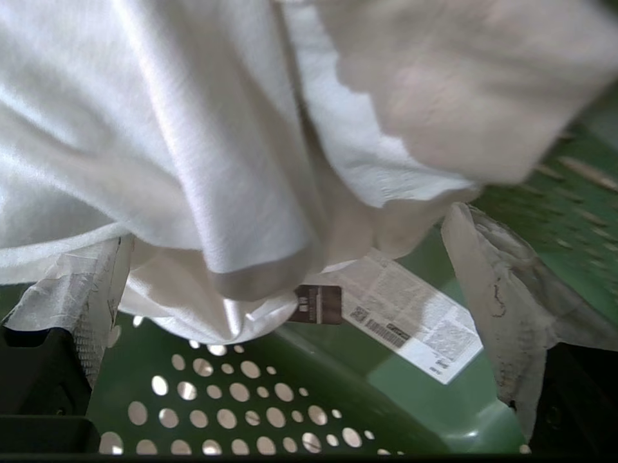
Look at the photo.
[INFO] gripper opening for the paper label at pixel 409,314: 6.7 cm.
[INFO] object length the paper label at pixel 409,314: 13.9 cm.
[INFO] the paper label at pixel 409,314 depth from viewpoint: 36.1 cm.
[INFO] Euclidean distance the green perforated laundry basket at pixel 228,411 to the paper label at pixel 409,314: 17.3 cm.
